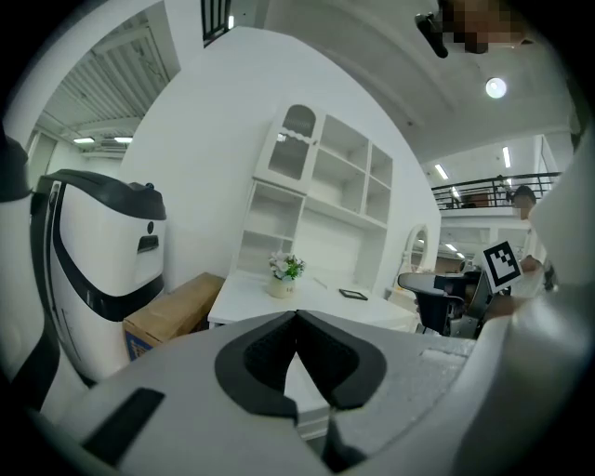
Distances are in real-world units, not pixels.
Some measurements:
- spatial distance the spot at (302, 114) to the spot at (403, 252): 1678 mm
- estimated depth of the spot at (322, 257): 1067 mm
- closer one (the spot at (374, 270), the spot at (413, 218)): the spot at (374, 270)
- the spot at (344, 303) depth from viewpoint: 650 mm
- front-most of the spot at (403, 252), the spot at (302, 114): the spot at (302, 114)
